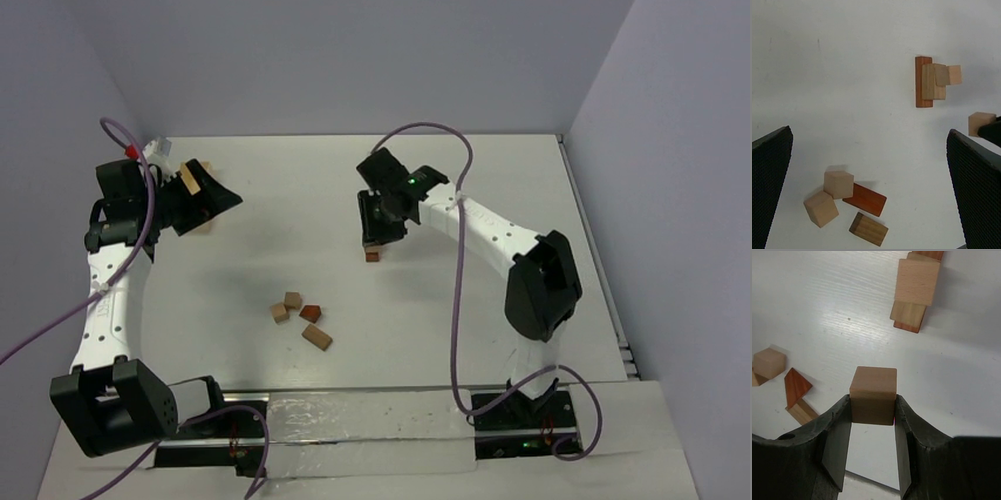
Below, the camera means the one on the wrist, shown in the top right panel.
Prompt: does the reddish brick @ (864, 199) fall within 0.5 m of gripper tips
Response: yes

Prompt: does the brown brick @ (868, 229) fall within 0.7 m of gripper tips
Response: yes

